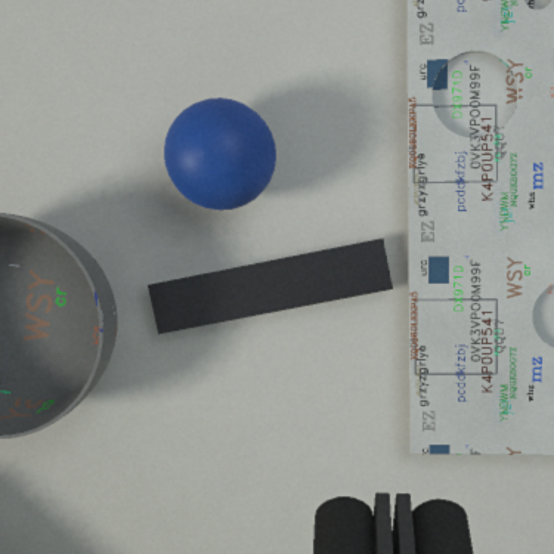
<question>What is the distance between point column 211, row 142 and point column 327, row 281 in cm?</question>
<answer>7.4 centimeters.</answer>
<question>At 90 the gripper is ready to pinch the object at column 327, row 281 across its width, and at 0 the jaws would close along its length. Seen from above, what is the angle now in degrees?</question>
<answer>13 deg.</answer>
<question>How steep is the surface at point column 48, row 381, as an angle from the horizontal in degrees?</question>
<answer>0 deg.</answer>
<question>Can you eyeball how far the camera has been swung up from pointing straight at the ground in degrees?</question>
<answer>11 deg.</answer>
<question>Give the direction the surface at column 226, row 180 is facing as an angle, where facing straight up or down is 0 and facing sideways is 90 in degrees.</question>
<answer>38 deg.</answer>
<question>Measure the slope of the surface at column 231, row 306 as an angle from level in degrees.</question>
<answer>0 deg.</answer>
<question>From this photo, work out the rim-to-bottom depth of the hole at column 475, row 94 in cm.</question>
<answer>0.4 centimeters.</answer>
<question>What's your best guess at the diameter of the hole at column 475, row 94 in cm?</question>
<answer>3.4 centimeters.</answer>
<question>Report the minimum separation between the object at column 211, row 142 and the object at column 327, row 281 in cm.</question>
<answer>2.5 centimeters.</answer>
